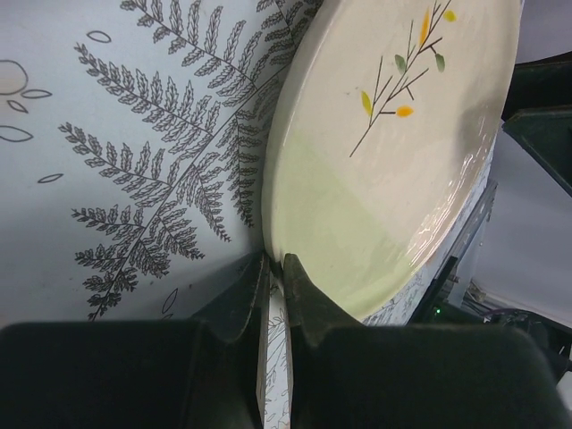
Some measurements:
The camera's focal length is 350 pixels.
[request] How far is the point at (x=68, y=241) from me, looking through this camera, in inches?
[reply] Maybe 3.5 in.
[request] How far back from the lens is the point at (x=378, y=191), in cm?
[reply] Somewhere near 19.9 cm.
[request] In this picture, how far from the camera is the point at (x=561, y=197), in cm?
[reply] The depth is 55.1 cm.
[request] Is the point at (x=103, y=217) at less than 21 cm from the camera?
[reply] yes
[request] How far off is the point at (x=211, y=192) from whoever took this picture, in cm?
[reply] That's 12.0 cm.
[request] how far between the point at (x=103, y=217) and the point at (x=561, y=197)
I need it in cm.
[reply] ~67.6 cm
